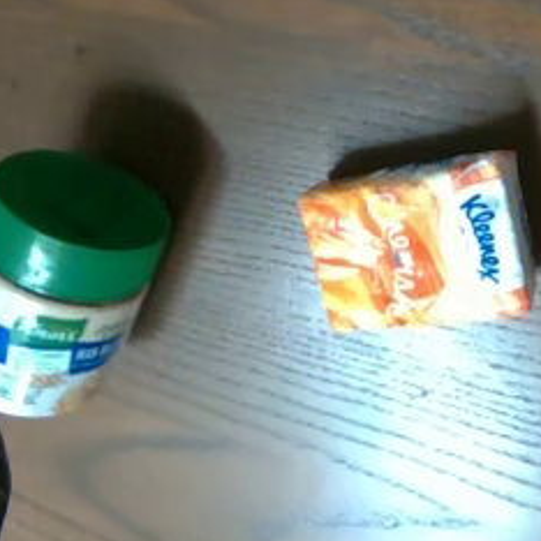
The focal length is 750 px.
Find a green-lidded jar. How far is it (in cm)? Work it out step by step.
Position in the image: (70, 234)
Edges: (6, 411), (96, 161)
Size in pixels = sqrt((96 - 6)^2 + (411 - 161)^2) = 266 px
True size: about 9.8 cm
Depth = focal length * true size / size in pixels = 750 * 9.8 / 266 = 27.6 cm
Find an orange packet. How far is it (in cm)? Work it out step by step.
Position in the image: (419, 239)
Edges: (314, 265), (526, 230)
Size in pixels = sqrt((526 - 314)^2 + (265 - 230)^2) = 215 px
True size: about 7.4 cm
Depth = focal length * true size / size in pixels = 750 * 7.4 / 215 = 25.8 cm
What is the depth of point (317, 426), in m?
0.314
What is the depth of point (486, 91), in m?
0.256
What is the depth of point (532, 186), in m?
0.260
